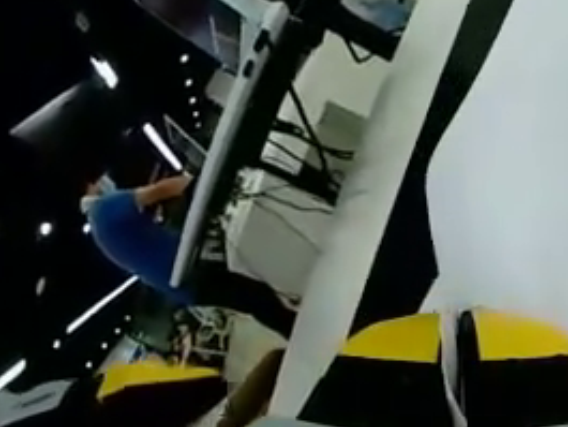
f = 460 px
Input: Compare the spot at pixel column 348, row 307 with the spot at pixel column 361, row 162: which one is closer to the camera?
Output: The spot at pixel column 348, row 307
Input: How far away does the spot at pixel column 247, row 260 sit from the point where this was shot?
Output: 177.9 cm
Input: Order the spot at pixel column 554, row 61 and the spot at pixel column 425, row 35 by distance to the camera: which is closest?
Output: The spot at pixel column 554, row 61
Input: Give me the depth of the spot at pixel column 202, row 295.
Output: 177.2 cm
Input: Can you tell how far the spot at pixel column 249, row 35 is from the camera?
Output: 41.8 cm
